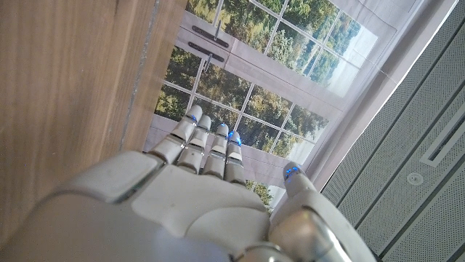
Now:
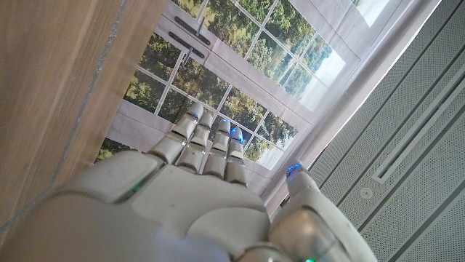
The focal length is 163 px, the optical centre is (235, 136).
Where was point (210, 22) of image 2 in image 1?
[226, 24]
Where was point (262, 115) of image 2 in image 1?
[288, 109]
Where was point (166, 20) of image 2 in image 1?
[184, 31]
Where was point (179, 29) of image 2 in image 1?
[197, 37]
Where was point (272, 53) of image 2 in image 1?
[292, 43]
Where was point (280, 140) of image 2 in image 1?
[309, 133]
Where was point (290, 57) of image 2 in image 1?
[313, 44]
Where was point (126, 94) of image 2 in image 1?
[156, 109]
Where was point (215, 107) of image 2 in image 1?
[239, 108]
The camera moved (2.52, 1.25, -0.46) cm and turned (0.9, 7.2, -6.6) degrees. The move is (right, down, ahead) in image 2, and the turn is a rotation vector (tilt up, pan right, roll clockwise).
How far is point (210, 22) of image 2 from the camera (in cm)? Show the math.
In image 1: (226, 24)
Lens distortion: small, but non-square pixels can throw off triangulation
Depth by eye ~ 53.2 cm
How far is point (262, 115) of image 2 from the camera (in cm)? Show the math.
In image 1: (288, 109)
Lens distortion: small
With the camera's turn undone = (288, 109) rotated by (-0.9, -7.2, 6.6) degrees = (269, 117)
Disparity in x = 269 - 262 = 7 px, too small to triangulate
Depth by eye ~ 70.1 cm
